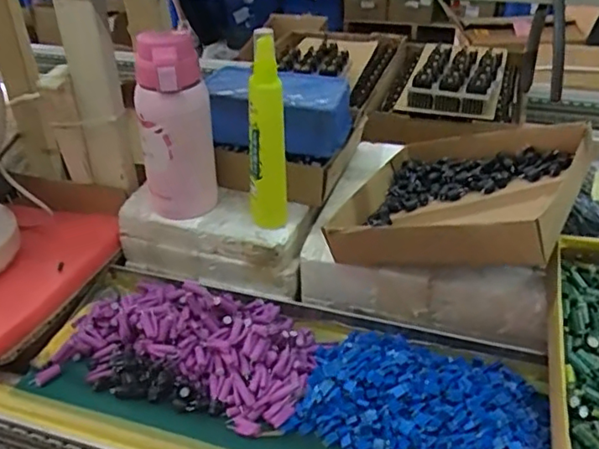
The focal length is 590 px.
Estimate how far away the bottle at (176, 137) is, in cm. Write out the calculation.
Endpoints: (164, 30), (186, 219)
Real size ~ 20.7 cm
Size in the image = sqrt((186 - 164)**2 + (219 - 30)**2) = 190 px
Distance from the camera = focal length * real size / size in the image = 590 * 20.7 / 190 = 64.3 cm
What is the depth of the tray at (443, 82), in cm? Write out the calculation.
Endpoints: (408, 77), (501, 86)
Real size ~ 15.8 cm
Size in the image = sqrt((501 - 408)**2 + (86 - 77)**2) = 93 px
Distance from the camera = focal length * real size / size in the image = 590 * 15.8 / 93 = 100.2 cm
